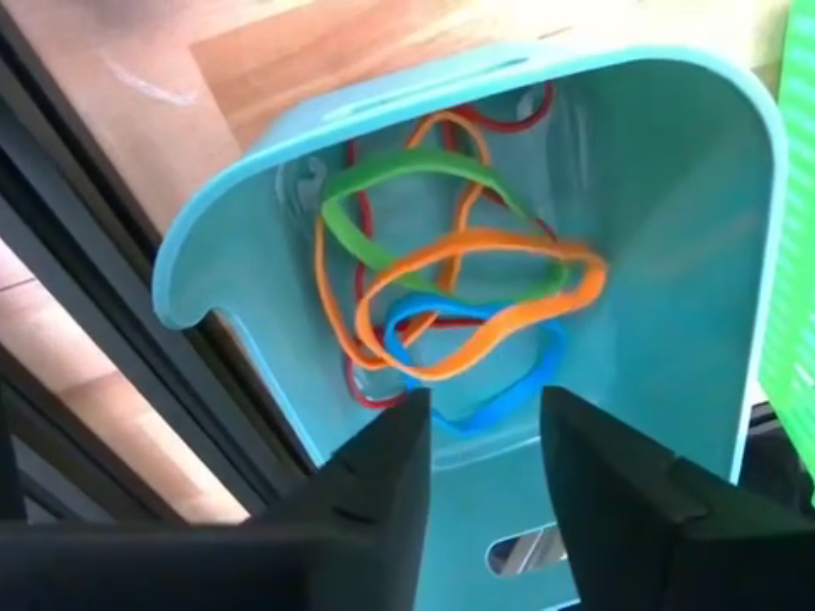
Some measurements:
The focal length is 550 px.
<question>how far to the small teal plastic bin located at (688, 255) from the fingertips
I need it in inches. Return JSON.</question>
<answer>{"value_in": 2.3}</answer>
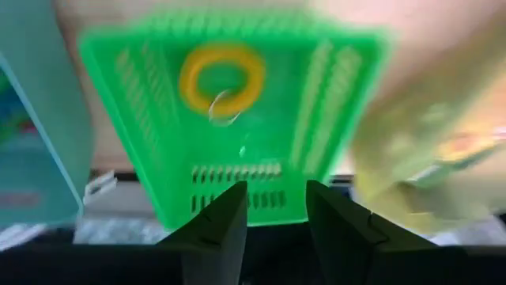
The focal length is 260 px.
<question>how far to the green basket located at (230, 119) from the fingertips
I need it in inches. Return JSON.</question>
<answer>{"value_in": 3.5}</answer>
